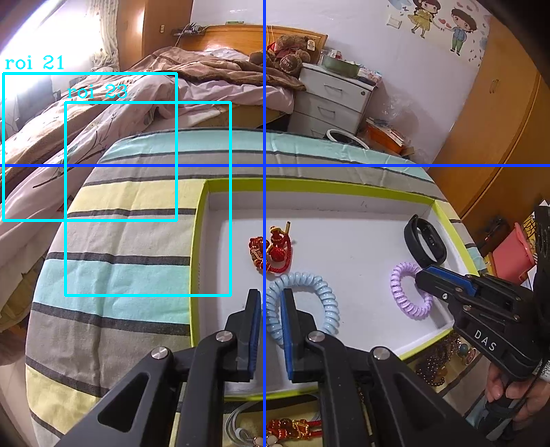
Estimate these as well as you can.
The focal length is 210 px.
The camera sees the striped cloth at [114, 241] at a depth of 142 millimetres.
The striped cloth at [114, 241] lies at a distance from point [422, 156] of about 1754 millimetres.
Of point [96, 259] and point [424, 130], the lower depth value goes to point [96, 259].
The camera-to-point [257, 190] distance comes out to 175 millimetres.
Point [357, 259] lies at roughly 174 millimetres from the camera.
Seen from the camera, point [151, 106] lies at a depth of 421 millimetres.
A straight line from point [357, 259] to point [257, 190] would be 105 millimetres long.
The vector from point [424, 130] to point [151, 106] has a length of 1610 millimetres.
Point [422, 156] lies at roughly 1196 millimetres from the camera.
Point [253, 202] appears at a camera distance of 181 millimetres.
